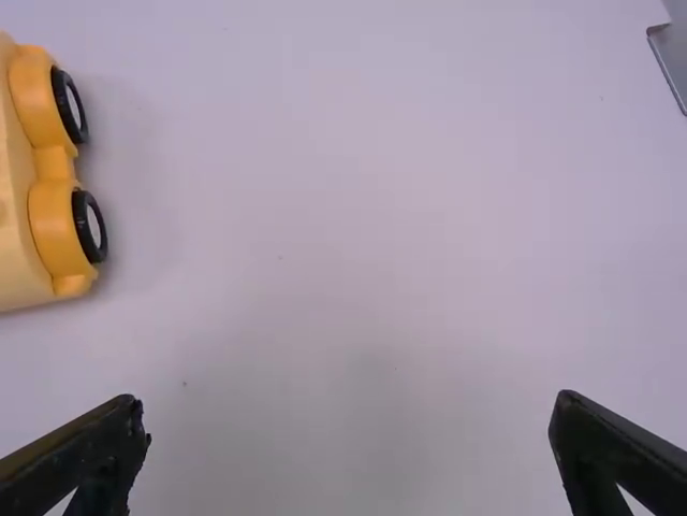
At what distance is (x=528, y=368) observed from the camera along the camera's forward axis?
0.20 metres

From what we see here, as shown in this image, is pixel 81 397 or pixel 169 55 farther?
pixel 169 55

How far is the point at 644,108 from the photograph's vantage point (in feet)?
0.85

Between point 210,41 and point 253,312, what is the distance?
126 mm

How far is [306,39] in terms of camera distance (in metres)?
0.20

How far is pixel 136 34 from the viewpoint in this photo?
183mm

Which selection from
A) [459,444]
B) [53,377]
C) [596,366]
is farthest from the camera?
[596,366]

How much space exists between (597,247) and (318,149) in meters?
0.16

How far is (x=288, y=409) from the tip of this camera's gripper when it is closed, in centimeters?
8.1

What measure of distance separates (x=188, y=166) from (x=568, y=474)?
16.8 cm

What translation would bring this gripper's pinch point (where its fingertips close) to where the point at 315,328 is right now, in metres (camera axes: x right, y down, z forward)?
(-0.013, -0.007, 0.083)

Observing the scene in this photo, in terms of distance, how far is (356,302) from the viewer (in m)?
0.18

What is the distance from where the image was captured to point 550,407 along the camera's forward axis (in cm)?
19.9

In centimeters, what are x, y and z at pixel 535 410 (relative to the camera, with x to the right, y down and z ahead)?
(9.0, 6.9, 19.7)

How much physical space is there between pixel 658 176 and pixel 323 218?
0.687ft

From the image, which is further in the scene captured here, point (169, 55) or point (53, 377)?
point (169, 55)

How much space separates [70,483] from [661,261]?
0.28m

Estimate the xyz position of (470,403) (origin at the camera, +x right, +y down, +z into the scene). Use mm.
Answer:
(57, 63, 189)

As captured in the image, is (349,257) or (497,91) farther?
(497,91)

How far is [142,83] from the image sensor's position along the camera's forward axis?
180mm

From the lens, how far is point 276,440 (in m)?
0.17

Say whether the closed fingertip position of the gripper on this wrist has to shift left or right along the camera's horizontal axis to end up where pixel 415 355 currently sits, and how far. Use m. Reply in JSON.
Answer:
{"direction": "right", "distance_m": 0.031}

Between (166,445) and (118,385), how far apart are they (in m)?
0.03

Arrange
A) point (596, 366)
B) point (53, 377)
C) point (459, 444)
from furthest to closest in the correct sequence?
point (596, 366) > point (459, 444) > point (53, 377)

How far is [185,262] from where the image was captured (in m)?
0.17

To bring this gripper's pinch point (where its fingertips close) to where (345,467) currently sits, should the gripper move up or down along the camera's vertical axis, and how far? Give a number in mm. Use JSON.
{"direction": "down", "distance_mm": 48}

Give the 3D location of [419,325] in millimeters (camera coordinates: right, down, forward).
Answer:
(34, 28, 190)
